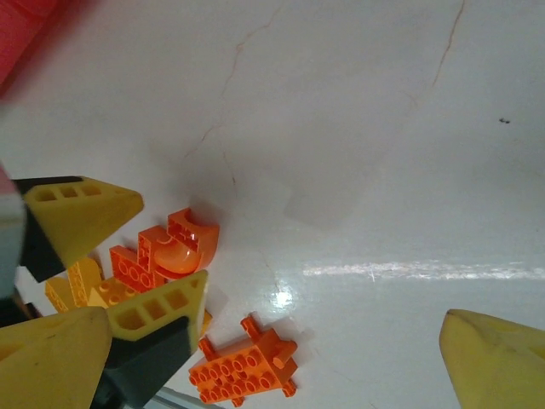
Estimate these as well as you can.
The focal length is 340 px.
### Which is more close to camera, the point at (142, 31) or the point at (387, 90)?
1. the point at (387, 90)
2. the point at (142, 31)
1.

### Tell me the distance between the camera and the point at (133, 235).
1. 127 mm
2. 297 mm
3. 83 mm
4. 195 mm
2.

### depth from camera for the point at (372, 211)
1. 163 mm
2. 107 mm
1.

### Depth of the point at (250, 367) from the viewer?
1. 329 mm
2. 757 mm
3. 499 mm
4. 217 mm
4.

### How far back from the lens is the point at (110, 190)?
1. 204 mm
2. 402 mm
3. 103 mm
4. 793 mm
1.

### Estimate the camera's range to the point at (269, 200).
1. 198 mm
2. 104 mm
1.

